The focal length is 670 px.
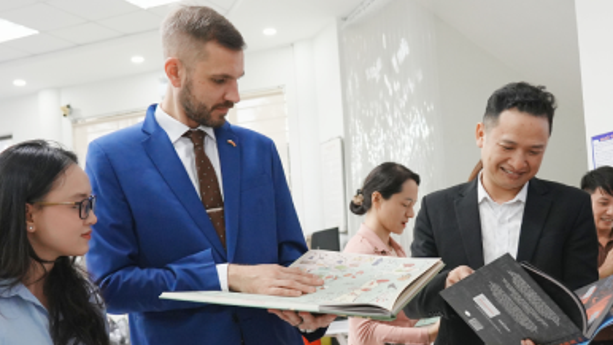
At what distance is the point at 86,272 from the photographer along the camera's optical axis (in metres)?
1.60

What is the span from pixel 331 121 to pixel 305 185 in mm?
825

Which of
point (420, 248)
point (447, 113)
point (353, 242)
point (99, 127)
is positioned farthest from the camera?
point (99, 127)

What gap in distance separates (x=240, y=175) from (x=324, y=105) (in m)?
5.76

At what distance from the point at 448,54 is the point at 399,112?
4.03 ft

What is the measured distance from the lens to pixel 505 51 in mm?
6713

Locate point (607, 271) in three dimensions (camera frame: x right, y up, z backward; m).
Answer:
(1.21, -0.39, -2.59)

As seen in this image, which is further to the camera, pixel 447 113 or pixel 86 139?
pixel 86 139

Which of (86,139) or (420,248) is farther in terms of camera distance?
(86,139)

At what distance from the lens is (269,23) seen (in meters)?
7.12

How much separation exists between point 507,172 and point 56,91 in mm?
8503

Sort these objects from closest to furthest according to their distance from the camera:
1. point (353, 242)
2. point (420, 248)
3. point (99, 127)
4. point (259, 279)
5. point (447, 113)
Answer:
point (259, 279) → point (420, 248) → point (353, 242) → point (447, 113) → point (99, 127)

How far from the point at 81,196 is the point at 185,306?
329 mm

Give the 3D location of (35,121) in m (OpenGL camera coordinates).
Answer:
(-3.57, 0.66, -9.29)

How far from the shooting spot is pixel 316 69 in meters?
7.52

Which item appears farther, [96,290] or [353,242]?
[353,242]

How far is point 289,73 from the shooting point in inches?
309

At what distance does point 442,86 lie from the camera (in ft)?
22.6

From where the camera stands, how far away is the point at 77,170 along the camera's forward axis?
5.00 feet

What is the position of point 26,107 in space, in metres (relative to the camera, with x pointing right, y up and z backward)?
(-3.72, 0.85, -9.38)

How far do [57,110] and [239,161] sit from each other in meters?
8.11

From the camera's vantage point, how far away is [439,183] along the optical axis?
18.9 ft

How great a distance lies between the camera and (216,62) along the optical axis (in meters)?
1.60
